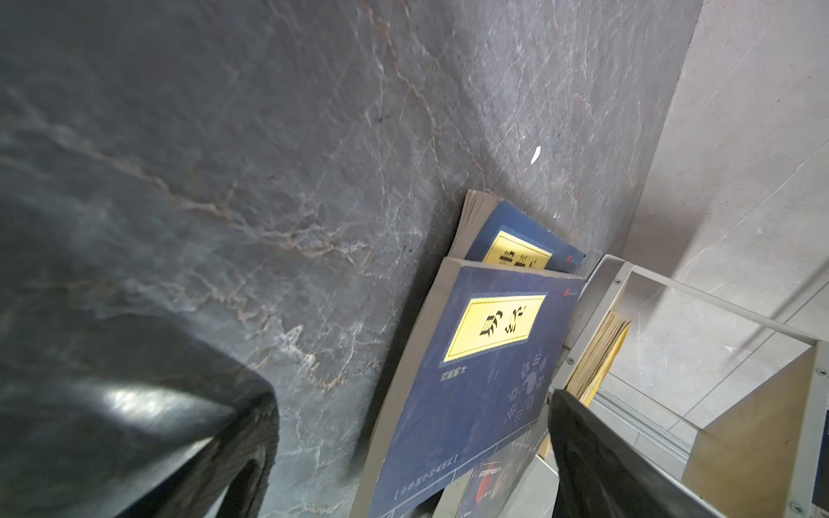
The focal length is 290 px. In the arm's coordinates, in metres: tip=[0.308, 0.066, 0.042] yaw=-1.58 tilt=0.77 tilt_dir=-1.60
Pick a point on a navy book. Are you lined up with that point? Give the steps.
Navy book: at (499, 236)
Going straight down, the gripper lands at: (356, 353)
Gap right in the image: about 0.071 m
Gap up in the image: about 0.031 m
Image right, in the arm's axes = (cos(yaw), sin(yaw)) = (cos(-1.58), sin(-1.58)) = (-0.009, -1.000)
Image up, in the arm's axes = (-sin(yaw), cos(yaw)) = (1.000, -0.009)
Move = gap right * image right + gap up * image up = 0.071 * (-0.009, -1.000) + 0.031 * (1.000, -0.009) = (0.030, -0.071) m
New position = tip + move = (0.308, 0.066) + (0.030, -0.071) = (0.338, -0.005) m
Length of the move = sqrt(0.030^2 + (-0.071)^2) = 0.077 m
Lined up (within 0.02 m)? 0.077 >= 0.02, so no
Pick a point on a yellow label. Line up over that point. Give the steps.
Yellow label: at (496, 322)
Going straight down, the gripper lands at: (356, 353)
Gap right in the image: about 0.071 m
Gap up in the image: about -0.015 m (measured in the arm's xy plane; from this camera angle, the point appears above the landing spot)
Image right, in the arm's axes = (cos(yaw), sin(yaw)) = (cos(-1.58), sin(-1.58)) = (-0.009, -1.000)
Image up, in the arm's axes = (-sin(yaw), cos(yaw)) = (1.000, -0.009)
Move = gap right * image right + gap up * image up = 0.071 * (-0.009, -1.000) + (-0.015) * (1.000, -0.009) = (-0.016, -0.071) m
New position = tip + move = (0.308, 0.066) + (-0.016, -0.071) = (0.292, -0.005) m
Length of the move = sqrt((-0.016)^2 + (-0.071)^2) = 0.073 m
Lined up before moving (within 0.02 m)? 0.073 >= 0.02, so no
